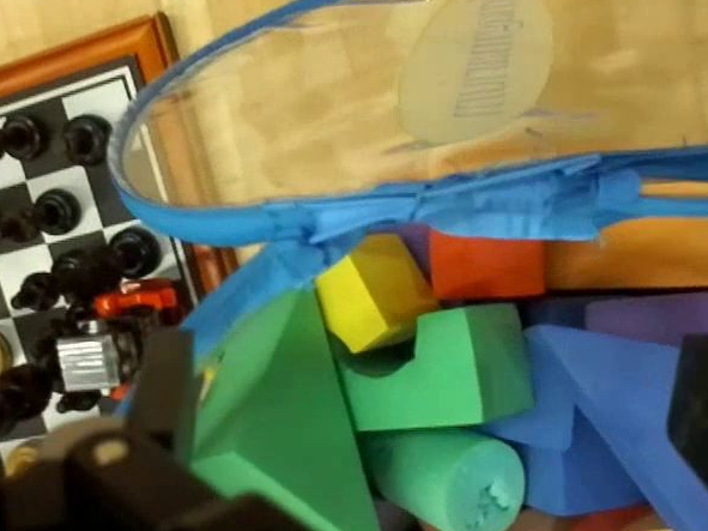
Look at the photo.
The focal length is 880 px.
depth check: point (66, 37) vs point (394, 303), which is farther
point (66, 37)
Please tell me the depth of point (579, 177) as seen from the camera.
20.5 centimeters
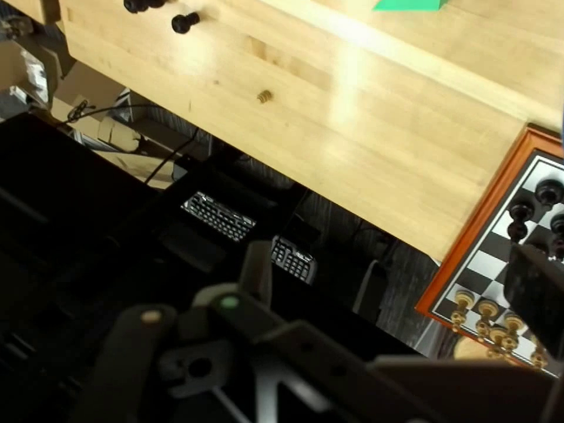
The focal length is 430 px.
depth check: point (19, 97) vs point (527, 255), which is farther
point (19, 97)
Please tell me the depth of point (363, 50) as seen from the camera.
53.1 centimeters
